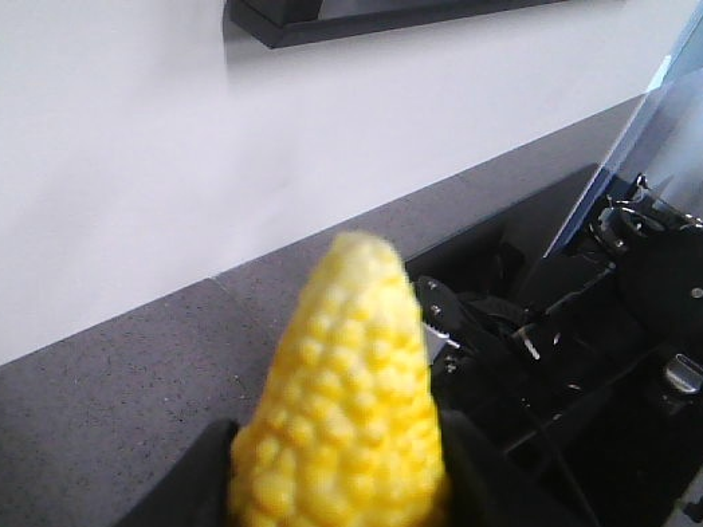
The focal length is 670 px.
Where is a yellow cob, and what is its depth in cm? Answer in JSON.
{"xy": [340, 488], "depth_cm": 9.2}
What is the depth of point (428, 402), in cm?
10.3
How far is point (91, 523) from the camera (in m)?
0.524
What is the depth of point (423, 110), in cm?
87.0
